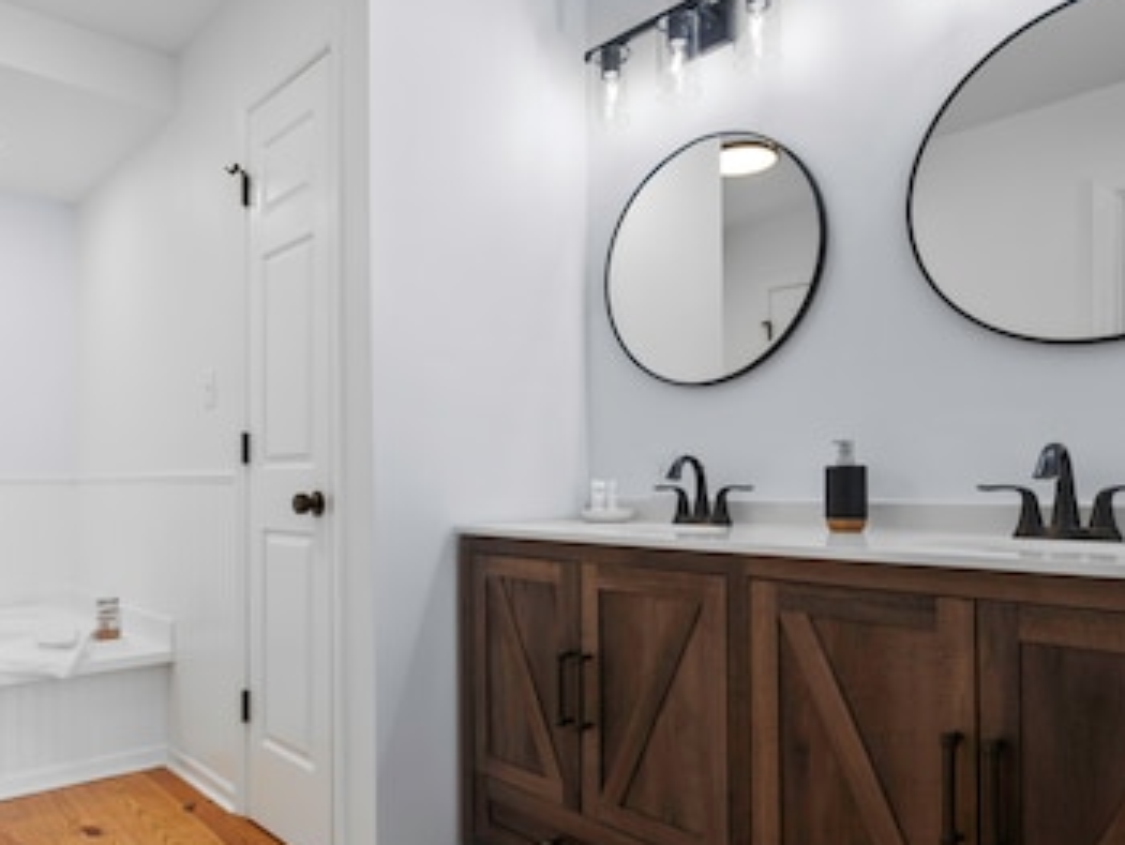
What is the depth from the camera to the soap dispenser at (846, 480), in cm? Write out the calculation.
Opposite edges: (846, 439), (846, 533)
Actual size parallel to the image plane ≈ 19.1 cm
Apparent size = 533 − 439 = 94 px
Focal length ≈ 840 px
Distance from the camera = focal length × actual size ÷ apparent size = 840 × 19.1 ÷ 94 = 170.7 cm
